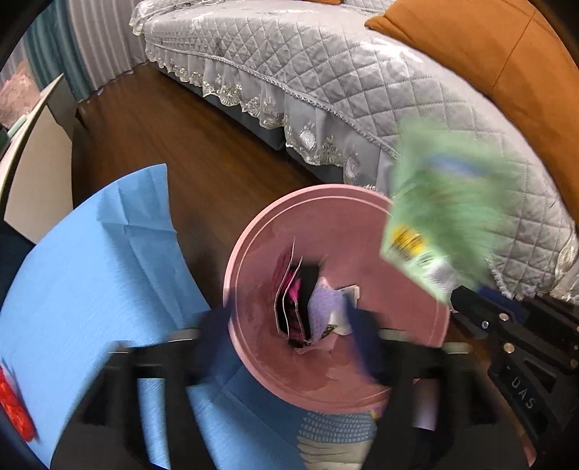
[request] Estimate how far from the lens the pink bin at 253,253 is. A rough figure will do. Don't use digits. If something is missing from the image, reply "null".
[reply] two hundred thirty-nine millimetres
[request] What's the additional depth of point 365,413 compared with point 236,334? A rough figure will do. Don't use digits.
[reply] thirty-eight millimetres
